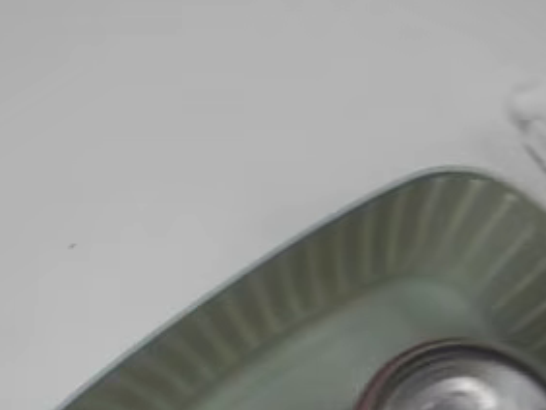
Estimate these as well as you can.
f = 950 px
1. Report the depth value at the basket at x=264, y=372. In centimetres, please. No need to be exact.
I'd estimate 36 centimetres.
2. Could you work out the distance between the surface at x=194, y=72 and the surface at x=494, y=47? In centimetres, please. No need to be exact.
Just about 13 centimetres.
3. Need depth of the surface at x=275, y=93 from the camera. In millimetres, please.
About 405 millimetres from the camera.
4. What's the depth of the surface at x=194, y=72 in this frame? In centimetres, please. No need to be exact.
I'd say 41 centimetres.
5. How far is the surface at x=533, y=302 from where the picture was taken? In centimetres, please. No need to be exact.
Roughly 36 centimetres.
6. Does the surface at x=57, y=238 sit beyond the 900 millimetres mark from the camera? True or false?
false
